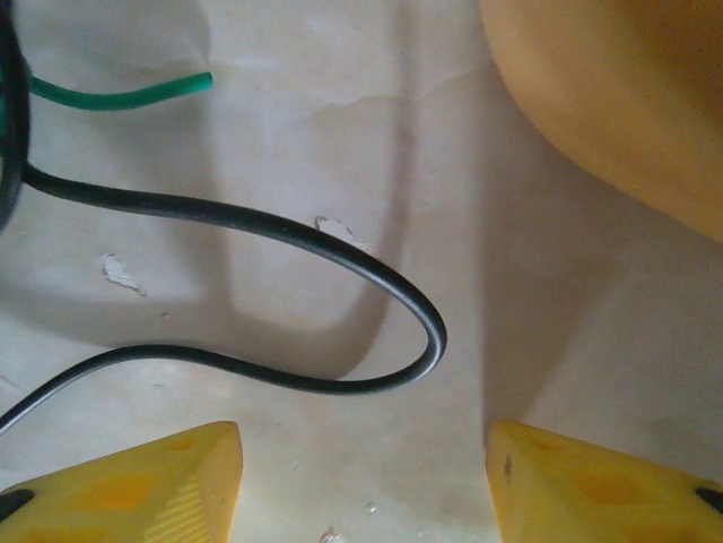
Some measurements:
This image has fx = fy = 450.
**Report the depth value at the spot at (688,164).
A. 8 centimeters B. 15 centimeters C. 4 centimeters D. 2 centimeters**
A

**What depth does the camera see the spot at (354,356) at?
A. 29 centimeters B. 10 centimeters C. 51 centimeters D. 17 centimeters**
B

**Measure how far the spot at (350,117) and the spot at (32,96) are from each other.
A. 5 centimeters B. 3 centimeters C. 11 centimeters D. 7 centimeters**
D

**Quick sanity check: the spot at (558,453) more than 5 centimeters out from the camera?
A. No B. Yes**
B

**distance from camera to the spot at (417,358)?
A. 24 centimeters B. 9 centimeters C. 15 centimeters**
B

